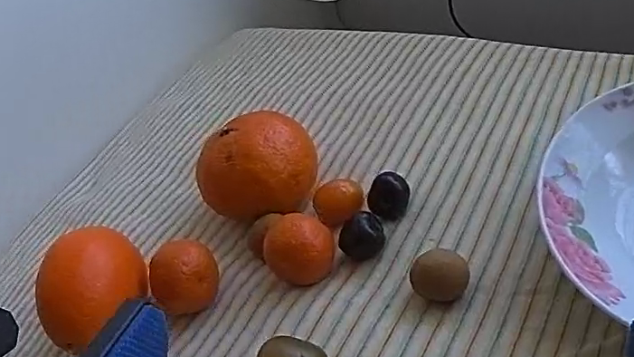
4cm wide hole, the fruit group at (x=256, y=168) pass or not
no

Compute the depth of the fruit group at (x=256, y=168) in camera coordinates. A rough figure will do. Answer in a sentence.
The fruit group at (x=256, y=168) appears at a camera distance of 30cm.

